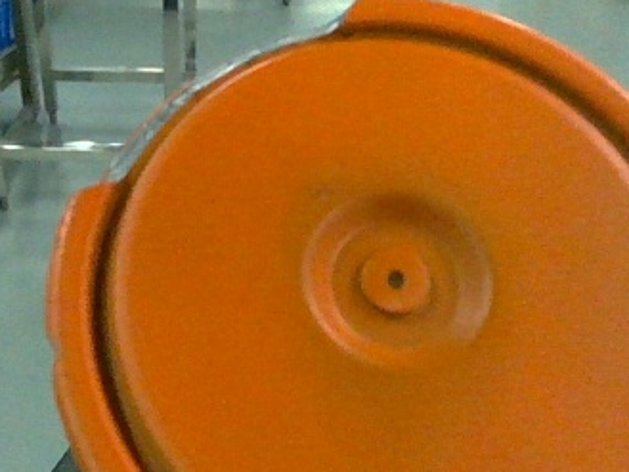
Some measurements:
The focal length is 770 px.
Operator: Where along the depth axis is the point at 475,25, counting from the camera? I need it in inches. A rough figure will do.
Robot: About 3 in.
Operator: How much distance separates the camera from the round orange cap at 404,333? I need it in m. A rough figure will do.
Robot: About 0.07 m.
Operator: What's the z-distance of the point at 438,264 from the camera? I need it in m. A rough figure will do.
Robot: About 0.07 m.
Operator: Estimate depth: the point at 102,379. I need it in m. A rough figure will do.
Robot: About 0.07 m.
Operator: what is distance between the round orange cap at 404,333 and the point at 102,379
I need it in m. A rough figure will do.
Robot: About 0.03 m.
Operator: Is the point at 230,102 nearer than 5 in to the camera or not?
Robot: Yes.
